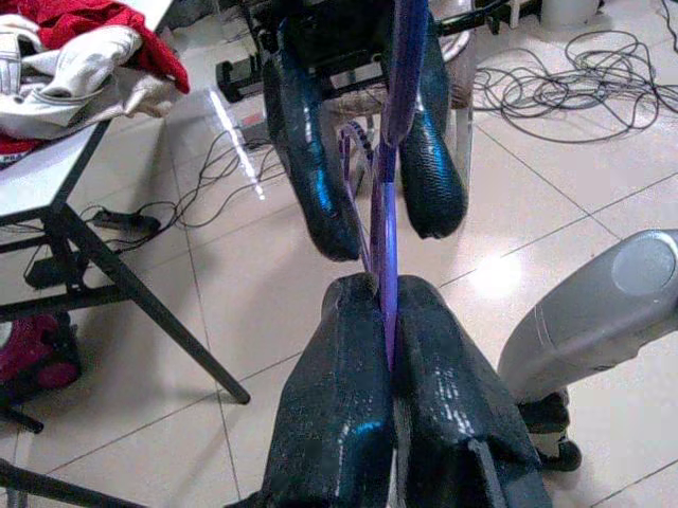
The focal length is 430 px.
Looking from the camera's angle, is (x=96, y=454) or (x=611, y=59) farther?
(x=611, y=59)

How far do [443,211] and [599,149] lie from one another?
1.36 meters

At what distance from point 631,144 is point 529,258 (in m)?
0.50

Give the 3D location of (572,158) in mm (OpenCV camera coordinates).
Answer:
(662, -274, 1224)

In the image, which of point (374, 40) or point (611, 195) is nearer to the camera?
point (374, 40)

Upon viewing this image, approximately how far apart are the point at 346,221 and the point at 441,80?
5.7cm

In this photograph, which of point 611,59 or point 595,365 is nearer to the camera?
point 595,365

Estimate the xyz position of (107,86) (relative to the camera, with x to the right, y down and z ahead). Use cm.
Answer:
(-33.8, -24.2, 61.8)

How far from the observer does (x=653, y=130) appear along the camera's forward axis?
1.22m

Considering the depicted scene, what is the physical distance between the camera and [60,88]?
56.5 cm

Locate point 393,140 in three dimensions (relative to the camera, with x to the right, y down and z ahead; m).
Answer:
(0.010, -0.022, 0.082)

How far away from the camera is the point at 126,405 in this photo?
1.04m

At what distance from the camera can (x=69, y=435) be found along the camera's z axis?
3.351 ft

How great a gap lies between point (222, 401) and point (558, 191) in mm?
1022

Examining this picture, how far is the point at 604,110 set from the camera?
1.31m

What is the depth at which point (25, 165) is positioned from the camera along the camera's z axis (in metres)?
0.57

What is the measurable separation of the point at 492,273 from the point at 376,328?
105.7cm

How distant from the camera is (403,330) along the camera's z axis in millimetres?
74

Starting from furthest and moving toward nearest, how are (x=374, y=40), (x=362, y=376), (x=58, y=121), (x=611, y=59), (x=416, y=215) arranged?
(x=611, y=59), (x=58, y=121), (x=374, y=40), (x=416, y=215), (x=362, y=376)

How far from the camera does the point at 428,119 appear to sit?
0.349 feet

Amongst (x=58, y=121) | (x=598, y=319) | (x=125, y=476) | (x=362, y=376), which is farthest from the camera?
(x=125, y=476)

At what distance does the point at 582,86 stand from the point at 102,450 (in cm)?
171.8

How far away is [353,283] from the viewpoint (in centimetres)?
8.9
